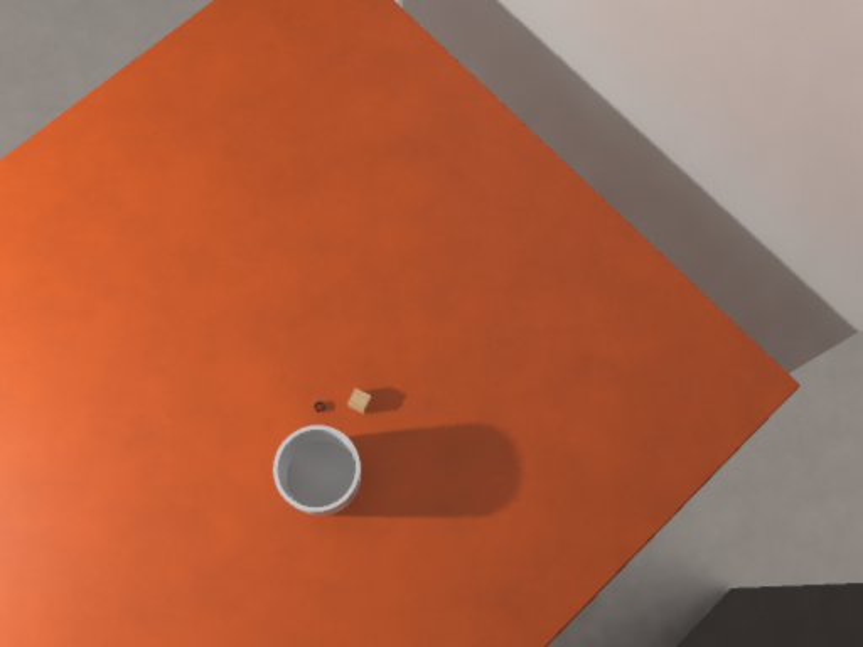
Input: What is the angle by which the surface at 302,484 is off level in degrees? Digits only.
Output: 0
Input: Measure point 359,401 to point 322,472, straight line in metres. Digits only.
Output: 0.074
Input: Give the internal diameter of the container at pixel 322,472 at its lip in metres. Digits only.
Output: 0.068
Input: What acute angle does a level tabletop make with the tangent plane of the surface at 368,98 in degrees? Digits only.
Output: 0
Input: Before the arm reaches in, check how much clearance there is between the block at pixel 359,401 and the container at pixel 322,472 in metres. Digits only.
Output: 0.034
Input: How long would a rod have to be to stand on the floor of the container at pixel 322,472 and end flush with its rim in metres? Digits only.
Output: 0.055
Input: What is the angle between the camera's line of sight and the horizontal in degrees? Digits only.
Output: 74
